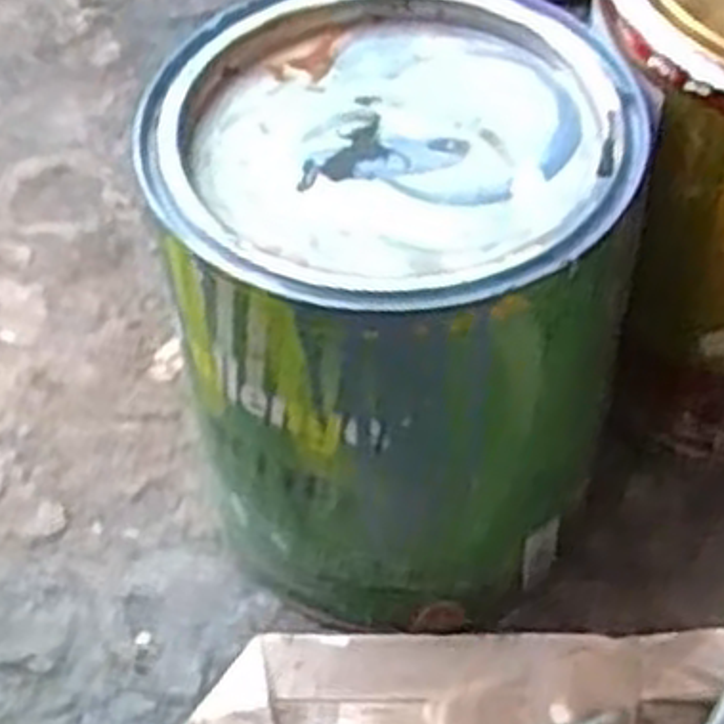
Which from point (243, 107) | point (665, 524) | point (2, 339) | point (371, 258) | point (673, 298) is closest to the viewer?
point (371, 258)

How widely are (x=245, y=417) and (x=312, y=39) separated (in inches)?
5.39

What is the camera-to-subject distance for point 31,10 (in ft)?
2.729

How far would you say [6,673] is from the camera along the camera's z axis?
549 mm

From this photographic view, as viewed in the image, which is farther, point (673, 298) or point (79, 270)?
point (79, 270)

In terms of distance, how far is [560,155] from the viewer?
17.90 inches

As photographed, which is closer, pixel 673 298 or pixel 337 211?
pixel 337 211

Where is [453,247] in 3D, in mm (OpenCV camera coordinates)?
(29, -36, 426)

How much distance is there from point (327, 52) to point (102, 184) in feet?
0.909

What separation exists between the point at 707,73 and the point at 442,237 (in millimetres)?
103

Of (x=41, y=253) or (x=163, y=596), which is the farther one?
(x=41, y=253)

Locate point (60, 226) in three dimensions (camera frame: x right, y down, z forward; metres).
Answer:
(-0.153, -0.069, 0.706)

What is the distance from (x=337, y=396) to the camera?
42.9 cm

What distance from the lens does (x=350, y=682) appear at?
0.514 metres

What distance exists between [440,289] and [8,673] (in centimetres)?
26.5

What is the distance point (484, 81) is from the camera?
18.83 inches

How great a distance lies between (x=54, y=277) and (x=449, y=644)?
0.291 m

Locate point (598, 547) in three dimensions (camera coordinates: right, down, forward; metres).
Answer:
(0.102, 0.080, 0.579)

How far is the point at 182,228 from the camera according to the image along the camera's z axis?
0.414 m

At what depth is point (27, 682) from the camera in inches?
21.50

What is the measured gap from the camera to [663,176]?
18.95 inches

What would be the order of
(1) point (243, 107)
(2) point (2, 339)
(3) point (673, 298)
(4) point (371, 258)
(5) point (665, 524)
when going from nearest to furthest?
1. (4) point (371, 258)
2. (1) point (243, 107)
3. (3) point (673, 298)
4. (5) point (665, 524)
5. (2) point (2, 339)

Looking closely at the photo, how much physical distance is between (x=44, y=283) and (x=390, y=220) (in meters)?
0.297
